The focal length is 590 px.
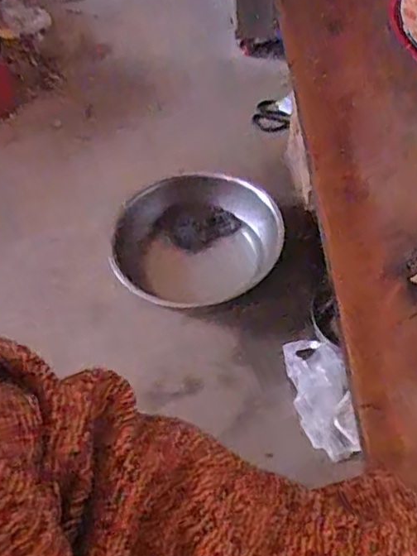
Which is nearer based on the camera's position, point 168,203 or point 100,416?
point 100,416

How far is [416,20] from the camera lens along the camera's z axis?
536 millimetres

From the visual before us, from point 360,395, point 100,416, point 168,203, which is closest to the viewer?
point 100,416

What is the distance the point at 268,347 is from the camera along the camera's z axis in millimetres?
1086

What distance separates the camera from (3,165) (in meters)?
1.387

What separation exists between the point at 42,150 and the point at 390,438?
4.029 ft

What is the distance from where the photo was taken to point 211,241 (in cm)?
118.4

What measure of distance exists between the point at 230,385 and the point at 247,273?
0.223m

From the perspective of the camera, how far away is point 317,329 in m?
1.021

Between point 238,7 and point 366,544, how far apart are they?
1.373 metres

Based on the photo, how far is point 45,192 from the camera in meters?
1.470

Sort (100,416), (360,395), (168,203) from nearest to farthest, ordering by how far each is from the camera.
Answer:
(100,416)
(360,395)
(168,203)

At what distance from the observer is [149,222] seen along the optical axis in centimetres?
118.8

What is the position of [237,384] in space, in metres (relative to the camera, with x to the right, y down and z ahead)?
(0.057, 0.194, 1.086)

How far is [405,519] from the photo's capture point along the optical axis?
0.290 metres

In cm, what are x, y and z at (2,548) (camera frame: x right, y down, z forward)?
(-7.4, 9.8, 22.6)

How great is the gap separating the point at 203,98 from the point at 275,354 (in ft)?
2.586

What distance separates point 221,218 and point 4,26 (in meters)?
0.765

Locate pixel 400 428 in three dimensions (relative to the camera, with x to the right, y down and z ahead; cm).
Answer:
(12.5, 9.7, 37.2)

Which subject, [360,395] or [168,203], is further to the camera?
[168,203]

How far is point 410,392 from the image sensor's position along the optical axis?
15.11 inches

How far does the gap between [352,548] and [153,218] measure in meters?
0.960
